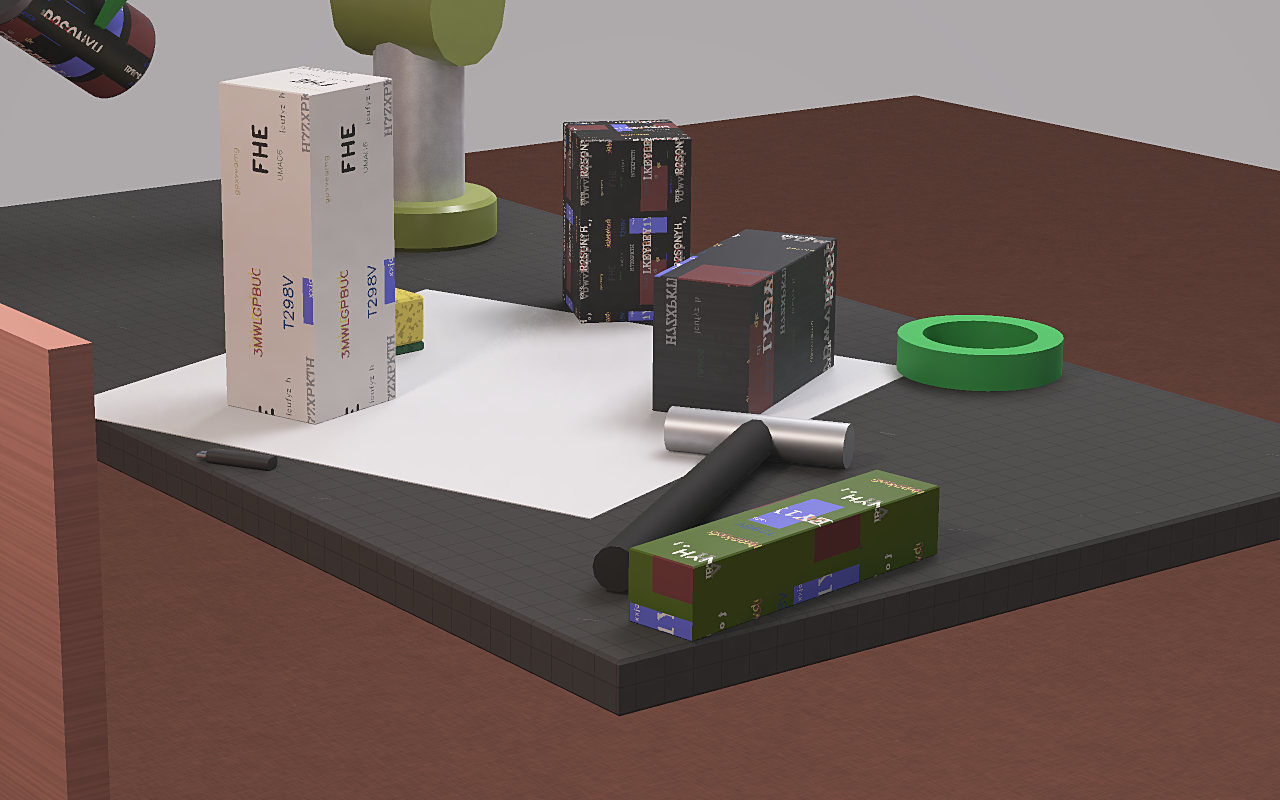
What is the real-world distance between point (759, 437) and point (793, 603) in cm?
23.5

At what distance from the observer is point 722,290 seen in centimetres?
188.3

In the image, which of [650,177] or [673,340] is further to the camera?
[650,177]

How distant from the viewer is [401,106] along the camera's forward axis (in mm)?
2352

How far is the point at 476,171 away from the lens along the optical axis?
7196mm

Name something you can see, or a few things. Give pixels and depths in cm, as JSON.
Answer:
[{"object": "box", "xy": [781, 554], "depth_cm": 155.4}]

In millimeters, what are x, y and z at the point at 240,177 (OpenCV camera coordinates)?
(-245, -136, 1877)

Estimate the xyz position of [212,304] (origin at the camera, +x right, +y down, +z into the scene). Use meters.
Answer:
(-0.305, -0.068, 2.188)

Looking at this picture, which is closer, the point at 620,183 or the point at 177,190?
the point at 620,183

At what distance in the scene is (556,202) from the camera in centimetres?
685.9

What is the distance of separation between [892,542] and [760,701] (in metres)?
2.274

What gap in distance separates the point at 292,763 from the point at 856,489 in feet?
6.991

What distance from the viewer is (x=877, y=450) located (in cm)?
184.5

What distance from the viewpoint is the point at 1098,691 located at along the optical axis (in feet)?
12.859

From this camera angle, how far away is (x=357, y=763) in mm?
3663

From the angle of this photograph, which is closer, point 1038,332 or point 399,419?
point 399,419

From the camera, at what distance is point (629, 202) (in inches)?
83.64

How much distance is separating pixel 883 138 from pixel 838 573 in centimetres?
613.0
